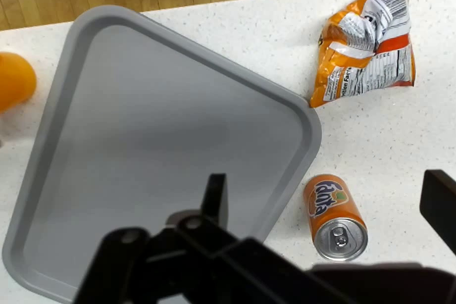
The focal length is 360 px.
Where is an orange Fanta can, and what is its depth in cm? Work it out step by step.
Pixel: (332, 204)
Opposite edges: (309, 222), (359, 212)
Apparent span = sqrt((359 - 309)^2 + (222 - 212)^2) = 51 px
Actual span: about 5.2 cm
Distance from the camera = focal length * actual span / apparent span = 360 * 5.2 / 51 = 36.7 cm
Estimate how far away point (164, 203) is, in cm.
47.1
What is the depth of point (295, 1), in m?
0.385
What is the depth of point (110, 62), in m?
0.410
